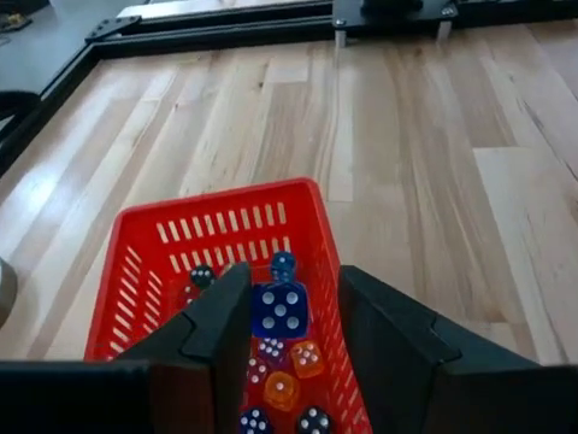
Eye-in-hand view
Prompt: Taking depth into account, what's the distance between the spot at x=6, y=58 and the spot at x=220, y=199?
(1) 320.5 centimetres (2) 187.9 centimetres (3) 546.9 centimetres (4) 110.1 centimetres
Response: 1

Prompt: Can you measure the spot at x=19, y=334 to the spot at x=247, y=76?
(1) 32.4 centimetres (2) 55.9 centimetres
Response: 1

Prompt: Is the spot at x=19, y=334 farther from the camera than the spot at x=6, y=58?
(1) Yes (2) No
Response: 2

Prompt: Along the viewing direction, how far away is the spot at x=155, y=342?
(1) 3.0 centimetres (2) 1.4 centimetres (3) 13.5 centimetres (4) 6.3 centimetres
Response: 4

Prompt: So how far is the spot at x=155, y=342 from the spot at x=40, y=332?
(1) 39.5 centimetres (2) 128.4 centimetres (3) 71.2 centimetres (4) 21.9 centimetres
Response: 4

Prompt: What depth does the camera see the spot at x=247, y=76 at?
(1) 62.6 centimetres (2) 42.5 centimetres (3) 135.9 centimetres (4) 92.2 centimetres
Response: 2

